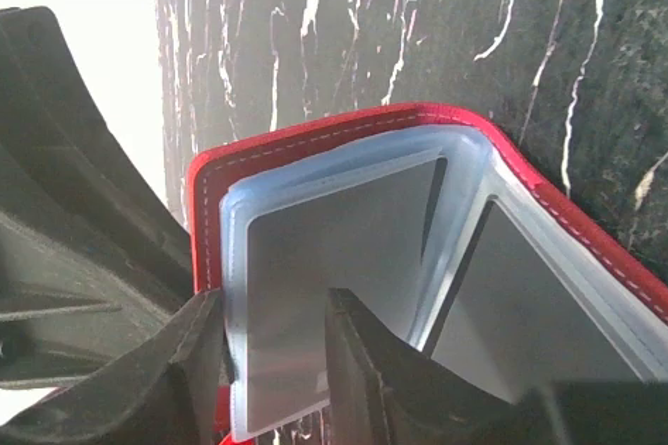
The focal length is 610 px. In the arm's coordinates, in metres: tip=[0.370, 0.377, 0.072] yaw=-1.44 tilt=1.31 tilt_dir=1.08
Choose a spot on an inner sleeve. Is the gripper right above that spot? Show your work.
Inner sleeve: pixel (318, 228)
Spot straight below the gripper: (445, 274)
Gap right in the image ≈ 0.004 m
Gap up in the image ≈ 0.019 m
Image right, in the arm's axes = (cos(yaw), sin(yaw)) = (cos(-1.44), sin(-1.44)) = (0.130, -0.991)
Image up, in the arm's axes = (-sin(yaw), cos(yaw)) = (0.991, 0.130)
Move = gap right × image right + gap up × image up = 0.004 × (0.130, -0.991) + 0.019 × (0.991, 0.130) = (0.019, -0.001) m
New position = tip + move = (0.370, 0.377) + (0.019, -0.001) = (0.389, 0.376) m
Length of the move = √(0.019² + (-0.001)²) = 0.019 m
Lined up (within 0.02 m)? 0.019 < 0.02, so yes
